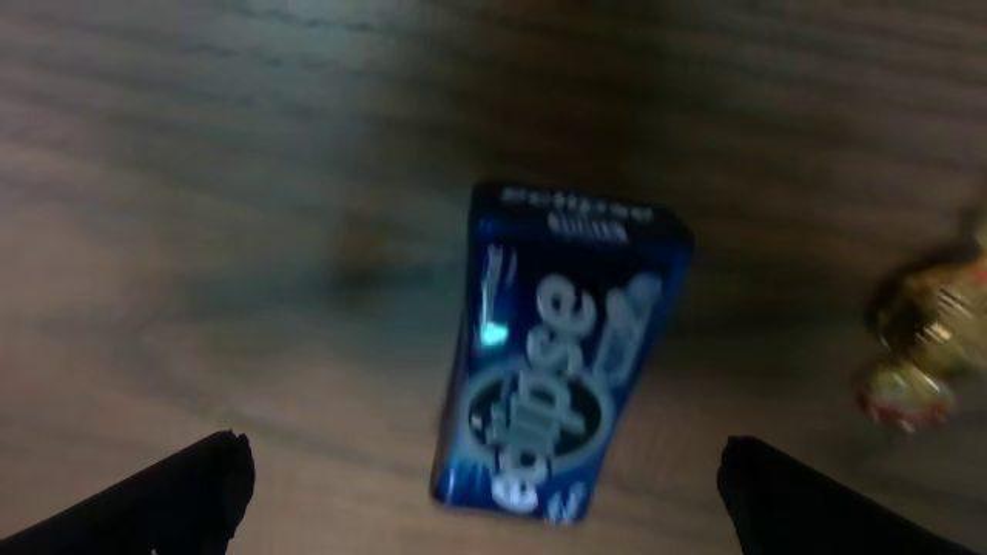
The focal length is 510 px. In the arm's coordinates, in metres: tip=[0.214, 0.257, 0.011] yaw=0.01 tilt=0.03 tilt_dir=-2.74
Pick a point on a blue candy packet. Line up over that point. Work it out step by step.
Blue candy packet: at (563, 370)
Spot straight below the gripper: (492, 432)
Error right in the picture ~ 0.013 m
Error up in the picture ~ 0.017 m
Picture right, in the arm's axes = (cos(yaw), sin(yaw)) = (cos(0.01), sin(0.01)) = (1.000, 0.010)
Picture up, in the arm's axes = (-sin(yaw), cos(yaw)) = (-0.010, 1.000)
Move = error right * picture right + error up * picture up = 0.013 * (1.000, 0.010) + 0.017 * (-0.010, 1.000) = (0.013, 0.017) m
Goal = tip + move = (0.214, 0.257) + (0.013, 0.017) = (0.227, 0.274) m
Length of the move = sqrt(0.013**2 + 0.017**2) = 0.021 m
Lined up before the move (within 0.02 m)? 0.021 >= 0.02, so no
